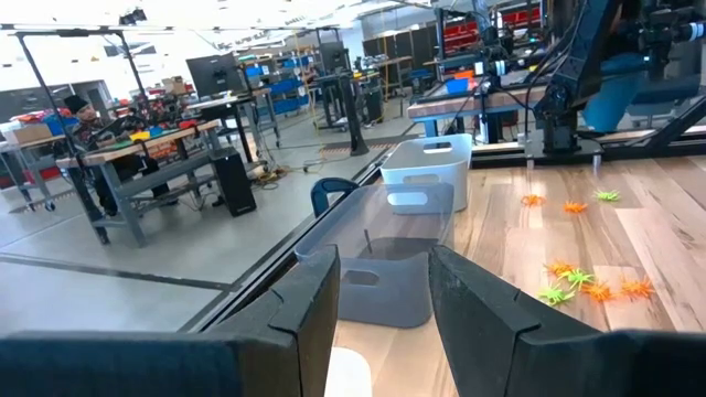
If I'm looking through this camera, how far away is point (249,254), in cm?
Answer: Close to 260.2 centimeters.
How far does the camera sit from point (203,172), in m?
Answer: 3.812 meters from the camera.
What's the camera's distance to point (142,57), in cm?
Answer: The depth is 425.5 centimeters.
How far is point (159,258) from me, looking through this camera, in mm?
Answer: Estimated at 2830 millimeters.
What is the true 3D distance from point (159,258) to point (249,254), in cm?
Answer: I get 82.8 centimeters.
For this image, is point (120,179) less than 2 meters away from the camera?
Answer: No
